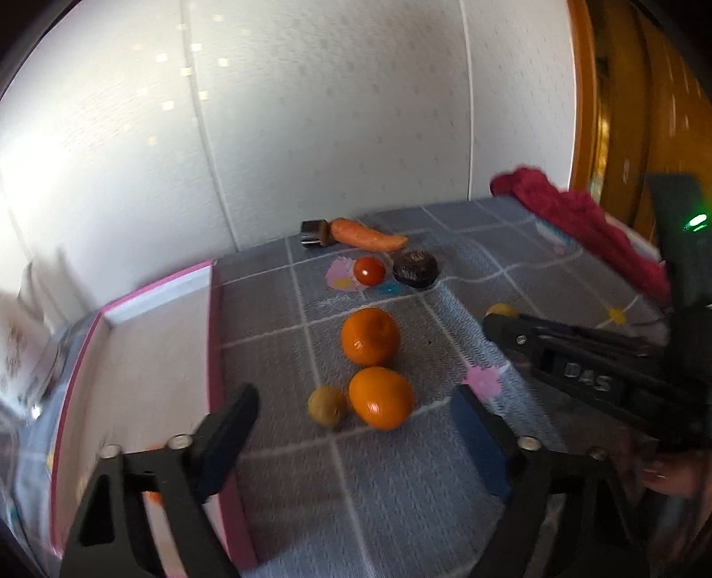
Operator: Which is farther away in this picture, the spot at pixel [255, 150] or the spot at pixel [328, 166]?
A. the spot at pixel [255, 150] B. the spot at pixel [328, 166]
Robot: B
Operator: Give me the range from the camera to the spot at pixel [393, 364].
A. 0.106 m B. 0.190 m C. 0.341 m D. 0.059 m
Robot: B
Operator: Which of the two, the spot at pixel [312, 140] or the spot at pixel [214, 348], is further from the camera?
A. the spot at pixel [312, 140] B. the spot at pixel [214, 348]
Robot: A
Operator: Do you think the spot at pixel [235, 282] or the spot at pixel [195, 377] is closer to the camera?
A. the spot at pixel [235, 282] B. the spot at pixel [195, 377]
Robot: B
Operator: If you measured straight from the spot at pixel [255, 150] to the spot at pixel [214, 348] with a ruler, what would you get?
A. 0.250 m B. 0.121 m C. 1.059 m D. 0.514 m
Robot: A
